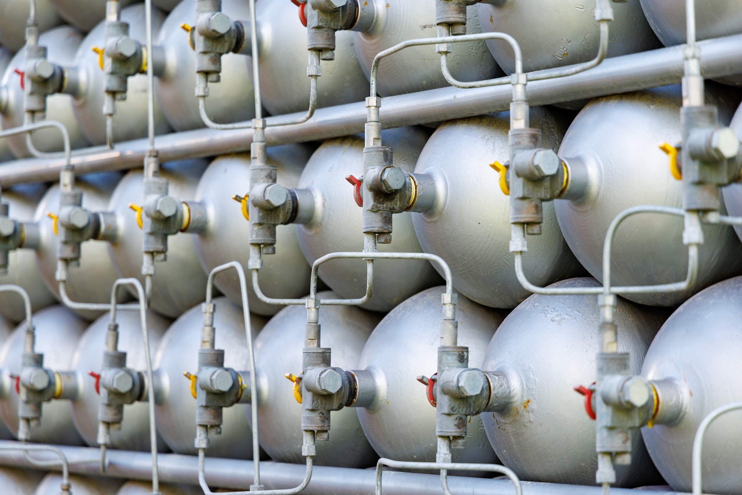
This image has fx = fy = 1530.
<question>How far from point (x=675, y=249) is the metal gas cylinder located at (x=550, y=380)?</question>
<answer>around 0.22m</answer>
<question>Now determine: point (x=400, y=7) or point (x=675, y=249), which is farther from the camera?</question>
<answer>point (x=400, y=7)</answer>
<question>What is the distance between the camera and the metal gas cylinder located at (x=550, y=380)?</question>
<answer>around 1.81m</answer>
<question>From this vantage point, how far off is point (x=464, y=269)?</question>
<answer>around 1.93m</answer>
<question>Range to point (x=166, y=268)?</question>
<answer>around 2.40m</answer>
<question>Kindly provide the distance between point (x=464, y=269) and point (x=400, y=7).</question>
<answer>around 0.35m</answer>
